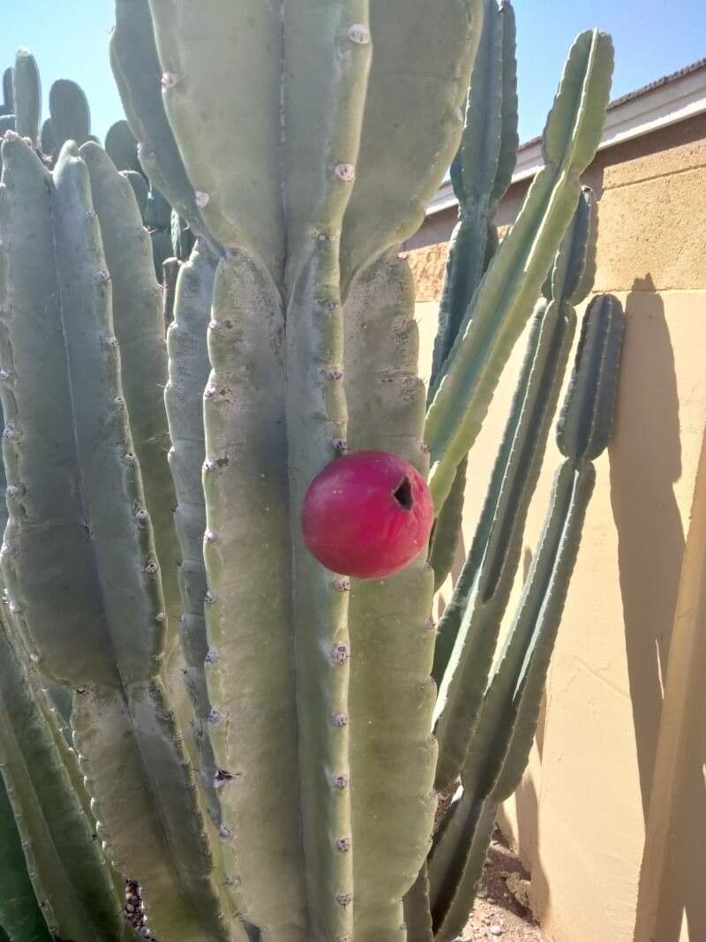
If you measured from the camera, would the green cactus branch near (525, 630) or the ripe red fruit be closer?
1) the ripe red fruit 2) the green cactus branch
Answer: 1
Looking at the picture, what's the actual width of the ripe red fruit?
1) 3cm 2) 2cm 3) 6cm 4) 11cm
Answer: 3
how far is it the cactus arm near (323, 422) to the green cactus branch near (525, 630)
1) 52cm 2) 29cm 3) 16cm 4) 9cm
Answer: 1
